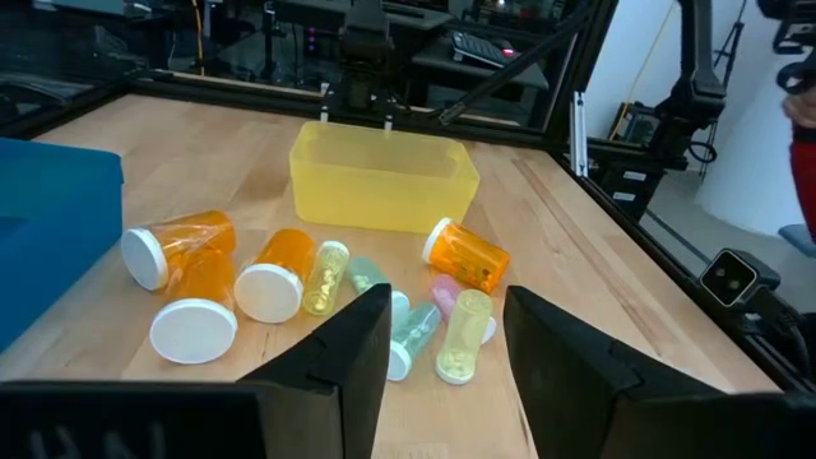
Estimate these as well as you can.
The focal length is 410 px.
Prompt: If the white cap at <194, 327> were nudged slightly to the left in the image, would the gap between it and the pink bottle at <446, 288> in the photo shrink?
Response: no

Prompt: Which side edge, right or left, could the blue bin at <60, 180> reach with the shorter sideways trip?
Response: left

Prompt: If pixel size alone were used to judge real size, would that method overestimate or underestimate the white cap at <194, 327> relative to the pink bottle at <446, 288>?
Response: overestimate

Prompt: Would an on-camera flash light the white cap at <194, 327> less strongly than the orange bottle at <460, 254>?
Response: no

